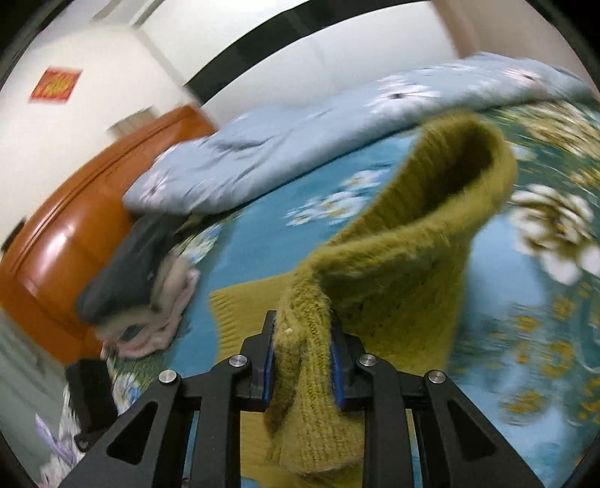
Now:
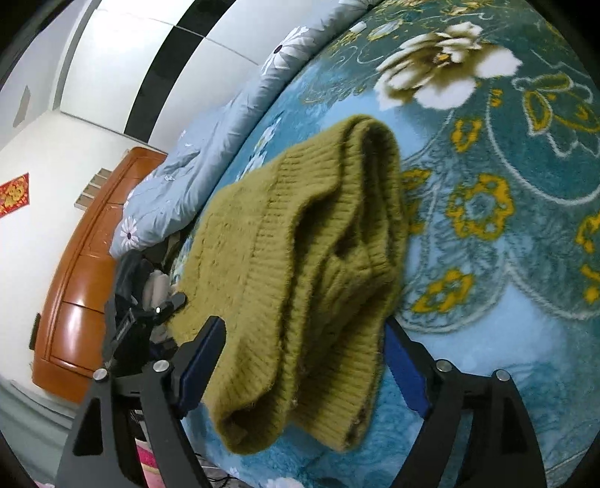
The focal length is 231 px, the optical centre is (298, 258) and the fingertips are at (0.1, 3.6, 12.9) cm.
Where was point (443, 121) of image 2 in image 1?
[552, 289]
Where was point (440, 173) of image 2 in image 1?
[544, 329]
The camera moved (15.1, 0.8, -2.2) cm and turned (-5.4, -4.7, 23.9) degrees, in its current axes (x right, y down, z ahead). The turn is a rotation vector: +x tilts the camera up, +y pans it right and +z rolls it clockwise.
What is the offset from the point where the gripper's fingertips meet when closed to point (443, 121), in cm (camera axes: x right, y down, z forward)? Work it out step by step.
In image 1: (552, 289)
Lens distortion: too large to triangulate
Depth ≈ 11.0 cm
Right of the camera ≈ 9.5 cm
Down from the camera ≈ -9.0 cm
Offset = (right, down, depth) - fingertips = (9.5, -9.0, 11.0) - (0.1, 3.6, 12.9) = (9.4, -12.6, -1.9) cm
If I closed now, would that point be between the fingertips? no
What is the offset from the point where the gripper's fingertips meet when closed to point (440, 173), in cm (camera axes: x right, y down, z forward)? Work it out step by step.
In image 1: (544, 329)
Lens distortion: too large to triangulate
Depth ≈ 10.9 cm
Right of the camera ≈ 8.2 cm
Down from the camera ≈ -4.9 cm
Offset = (right, down, depth) - fingertips = (8.2, -4.9, 10.9) - (0.1, 3.6, 12.9) = (8.1, -8.5, -2.0) cm
If I closed now, would that point be between the fingertips? no
